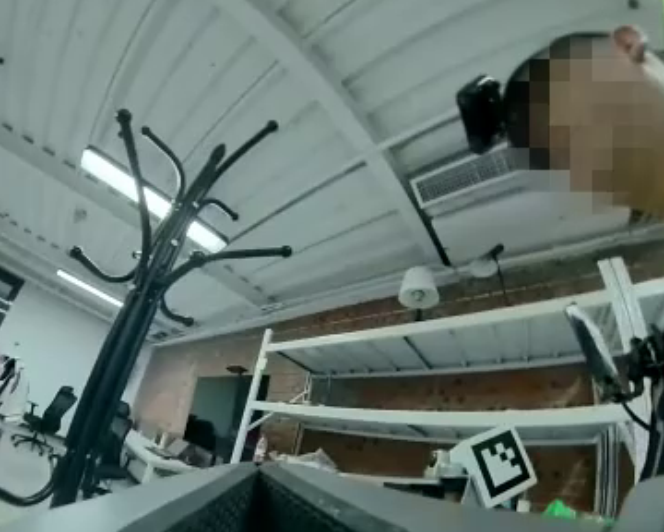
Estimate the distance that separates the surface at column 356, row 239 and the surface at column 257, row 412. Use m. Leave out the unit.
1.65
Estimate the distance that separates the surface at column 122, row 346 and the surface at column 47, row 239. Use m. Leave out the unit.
4.47
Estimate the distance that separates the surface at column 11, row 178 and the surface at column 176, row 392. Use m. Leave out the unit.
3.62
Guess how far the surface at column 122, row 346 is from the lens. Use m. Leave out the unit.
0.28
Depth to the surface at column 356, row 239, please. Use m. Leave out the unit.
2.46
